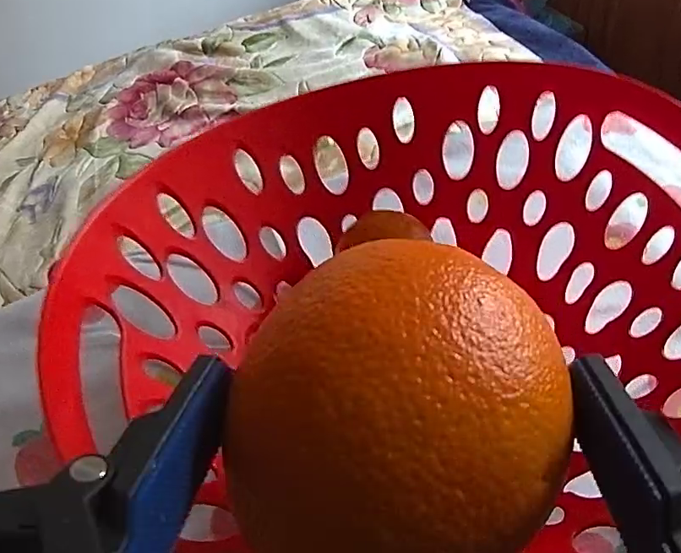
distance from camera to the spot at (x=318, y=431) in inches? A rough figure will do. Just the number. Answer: 3
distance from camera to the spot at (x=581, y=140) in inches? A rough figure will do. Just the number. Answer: 9
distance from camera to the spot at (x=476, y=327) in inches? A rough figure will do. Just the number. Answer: 4
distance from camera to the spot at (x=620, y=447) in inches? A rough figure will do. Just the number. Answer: 3
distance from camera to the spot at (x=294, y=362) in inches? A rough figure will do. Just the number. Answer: 4
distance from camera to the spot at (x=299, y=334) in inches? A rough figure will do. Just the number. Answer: 4
